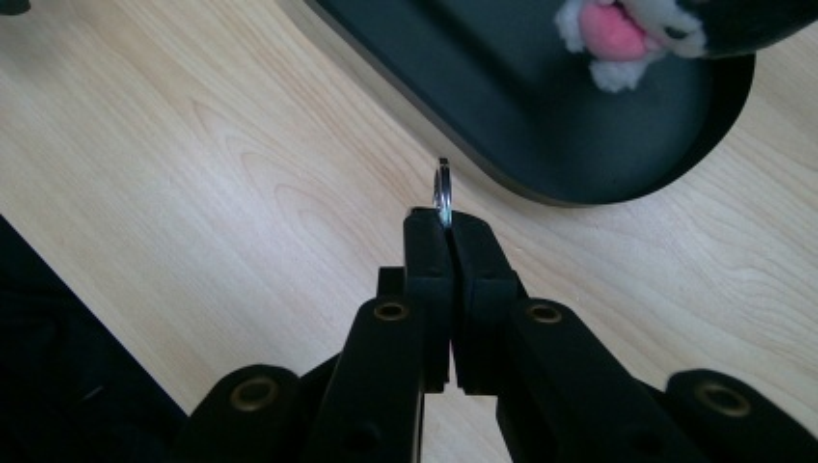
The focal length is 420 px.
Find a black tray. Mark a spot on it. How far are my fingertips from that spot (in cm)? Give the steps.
Where the fingertips would meet: pixel (441, 255), depth: about 11.2 cm
Black tray: pixel (577, 145), depth: about 24.1 cm
Ahead = object depth - fingertip depth = 24.1 - 11.2 = 12.9 cm
Right of the fingertips: about 8.9 cm
Down from the fingertips: about -5.6 cm
Straight-line distance = sqrt(ahead^2 + right^2 + down^2) = sqrt(12.9^2 + 8.9^2 + (-5.6)^2) = 16.6 cm
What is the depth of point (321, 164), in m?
0.252
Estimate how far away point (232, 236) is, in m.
0.254
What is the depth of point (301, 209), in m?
0.252
